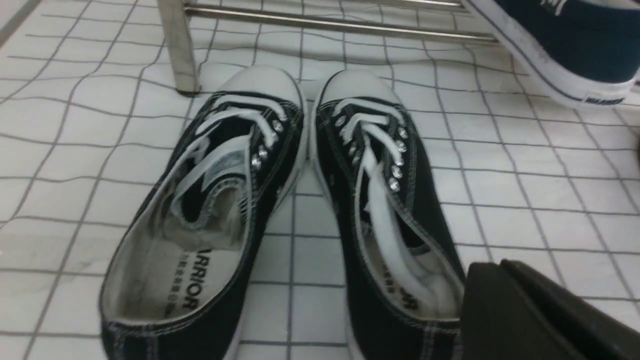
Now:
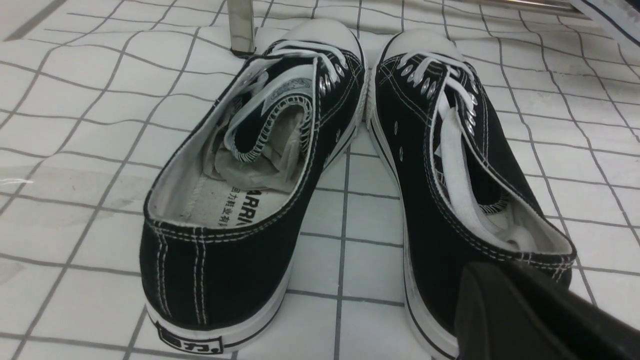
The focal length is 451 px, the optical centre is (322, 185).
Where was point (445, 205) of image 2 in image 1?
[368, 271]
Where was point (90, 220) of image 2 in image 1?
[53, 286]
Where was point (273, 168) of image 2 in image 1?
[220, 228]
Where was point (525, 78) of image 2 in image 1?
[458, 100]
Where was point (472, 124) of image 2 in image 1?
[397, 177]
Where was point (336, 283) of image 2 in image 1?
[285, 330]
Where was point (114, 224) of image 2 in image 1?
[74, 289]
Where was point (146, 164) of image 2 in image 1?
[102, 223]
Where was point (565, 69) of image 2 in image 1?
[496, 87]
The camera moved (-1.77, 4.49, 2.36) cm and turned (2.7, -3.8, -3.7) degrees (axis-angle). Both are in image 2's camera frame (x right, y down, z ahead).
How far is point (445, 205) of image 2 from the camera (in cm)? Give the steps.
In image 1: (368, 271)
Lens distortion: small
With the camera's turn undone = (368, 271) rotated by (-2.7, 3.8, 3.7) degrees = (393, 298)
Disparity in y = 298 - 205 = 93 px
Pixels from centre = 298 - 185 = 113 px
Depth = (focal length · move down - pixels from centre · move ahead) / disparity = (451 · 4.49 - 113 · 2.36) / 93 = (2024.99 - 266.68) / 93 = 1758.31 / 93 = 18.9 cm
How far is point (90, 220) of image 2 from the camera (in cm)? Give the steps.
In image 1: (53, 286)
Lens distortion: small
With the camera's turn undone = (53, 286) rotated by (-2.7, 3.8, 3.7) degrees = (83, 288)
Disparity in y = 288 - 220 = 68 px
Pixels from centre = 288 - 185 = 103 px
Depth = (focal length · move down - pixels from centre · move ahead) / disparity = (451 · 4.49 - 103 · 2.36) / 68 = (2024.99 - 243.08) / 68 = 1781.91 / 68 = 26.2 cm
